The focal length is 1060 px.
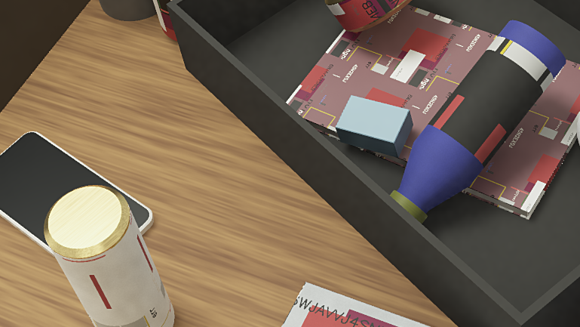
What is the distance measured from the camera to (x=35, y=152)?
84.1 cm

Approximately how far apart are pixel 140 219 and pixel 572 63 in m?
0.351

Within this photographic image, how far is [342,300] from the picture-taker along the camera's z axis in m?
0.689

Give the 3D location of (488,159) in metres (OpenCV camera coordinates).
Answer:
(0.138, -0.003, 0.737)

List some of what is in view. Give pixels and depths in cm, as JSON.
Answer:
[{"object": "block", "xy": [374, 126], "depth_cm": 77.8}, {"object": "bottle", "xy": [478, 117], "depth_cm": 72.4}]

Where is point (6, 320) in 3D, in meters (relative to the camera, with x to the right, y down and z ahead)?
(-0.203, 0.112, 0.759)

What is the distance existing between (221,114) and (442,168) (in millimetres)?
208

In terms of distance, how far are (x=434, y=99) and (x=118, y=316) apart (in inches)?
11.72

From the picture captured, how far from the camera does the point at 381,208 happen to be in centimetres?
69.9

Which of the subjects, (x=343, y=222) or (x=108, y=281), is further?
(x=343, y=222)

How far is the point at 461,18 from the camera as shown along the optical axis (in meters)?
0.876

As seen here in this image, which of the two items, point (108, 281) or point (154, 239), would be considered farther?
point (154, 239)

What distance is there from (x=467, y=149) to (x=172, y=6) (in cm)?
26.1

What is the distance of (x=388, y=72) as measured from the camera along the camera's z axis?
2.746 feet

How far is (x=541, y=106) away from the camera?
2.613 feet

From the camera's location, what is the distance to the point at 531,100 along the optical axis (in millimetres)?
735

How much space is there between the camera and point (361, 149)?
2.646 feet
